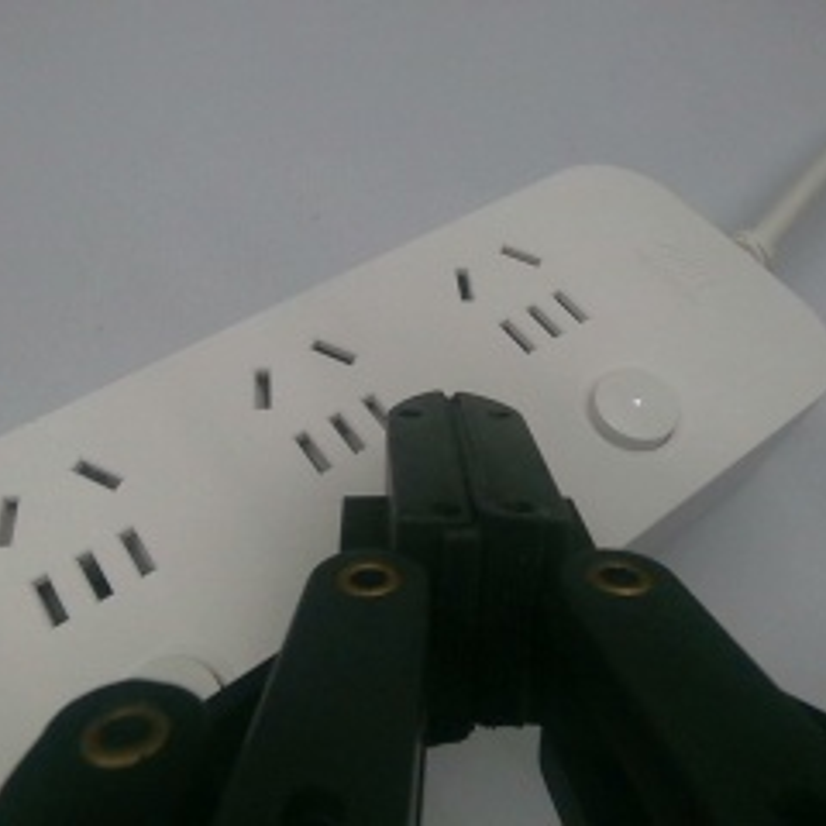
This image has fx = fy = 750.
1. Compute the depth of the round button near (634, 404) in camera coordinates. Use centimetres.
12.3 centimetres.
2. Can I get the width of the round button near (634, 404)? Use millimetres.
14 millimetres.
